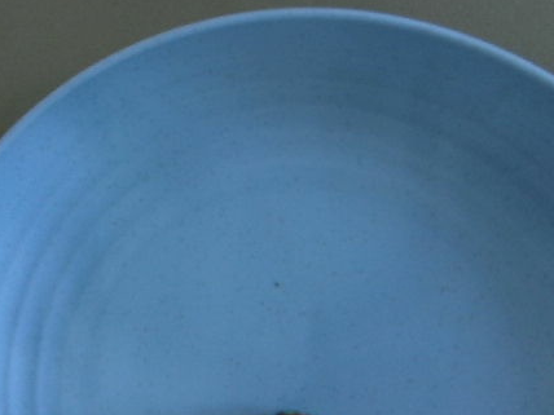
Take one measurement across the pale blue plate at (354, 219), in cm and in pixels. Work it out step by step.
Actual size ≈ 11.7 cm
Edges: (265, 12), (265, 411)
Apparent size = 411 − 12 = 399 px
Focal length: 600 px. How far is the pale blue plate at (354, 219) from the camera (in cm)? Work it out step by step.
Distance = focal length × actual size / apparent size = 600 × 11.7 / 399 = 17.6 cm
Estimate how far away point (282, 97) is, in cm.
17.2
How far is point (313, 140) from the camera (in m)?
0.176
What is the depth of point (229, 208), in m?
0.182
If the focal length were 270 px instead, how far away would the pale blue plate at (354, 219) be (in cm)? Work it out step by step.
Distance = focal length × actual size / apparent size = 270 × 11.7 / 399 = 7.9 cm
